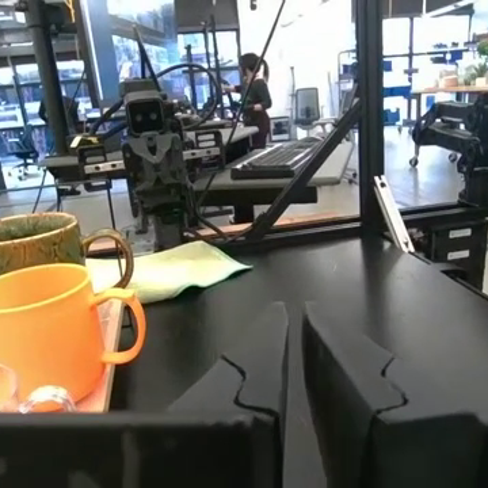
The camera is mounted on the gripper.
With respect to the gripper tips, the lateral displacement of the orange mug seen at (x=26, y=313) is 15.5 centimetres to the left.
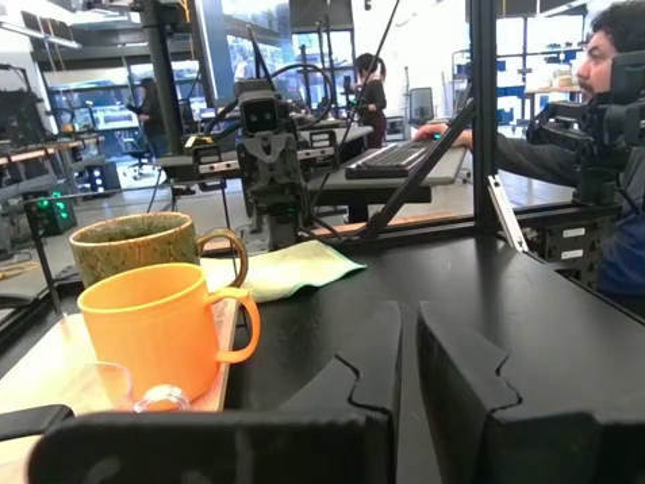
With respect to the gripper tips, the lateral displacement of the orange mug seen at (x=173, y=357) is 14.3 centimetres to the left.
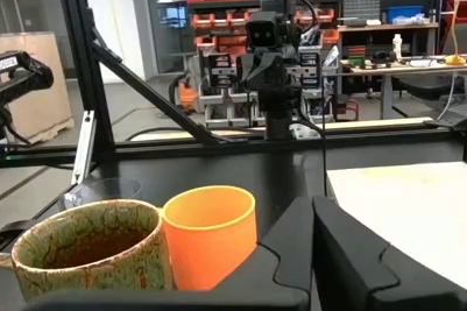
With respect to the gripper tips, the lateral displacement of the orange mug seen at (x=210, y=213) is 7.6 centimetres to the left.
